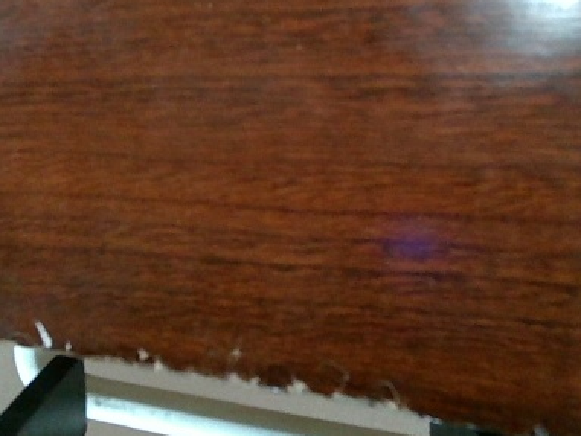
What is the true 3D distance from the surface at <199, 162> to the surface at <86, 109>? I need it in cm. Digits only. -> 2.4
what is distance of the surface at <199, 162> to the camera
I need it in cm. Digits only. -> 10.0
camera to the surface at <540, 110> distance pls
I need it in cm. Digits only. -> 8.6
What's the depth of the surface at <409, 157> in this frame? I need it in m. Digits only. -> 0.091
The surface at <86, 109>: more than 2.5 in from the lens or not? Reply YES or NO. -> YES
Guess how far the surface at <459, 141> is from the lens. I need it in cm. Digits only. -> 8.9
